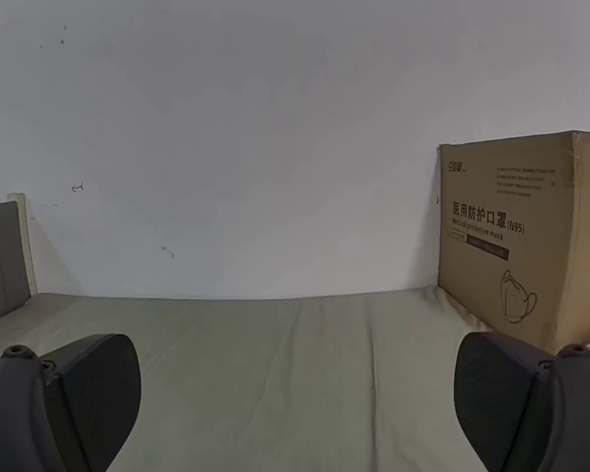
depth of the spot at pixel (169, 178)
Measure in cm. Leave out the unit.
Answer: 103.6
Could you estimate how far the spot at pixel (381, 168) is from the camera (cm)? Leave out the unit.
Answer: 107.3
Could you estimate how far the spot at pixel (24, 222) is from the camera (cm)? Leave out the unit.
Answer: 101.1
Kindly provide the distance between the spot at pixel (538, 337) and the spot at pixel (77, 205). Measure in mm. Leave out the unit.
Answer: 1390
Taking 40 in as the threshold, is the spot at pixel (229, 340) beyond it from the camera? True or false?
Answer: false
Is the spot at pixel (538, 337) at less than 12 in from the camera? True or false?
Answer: false
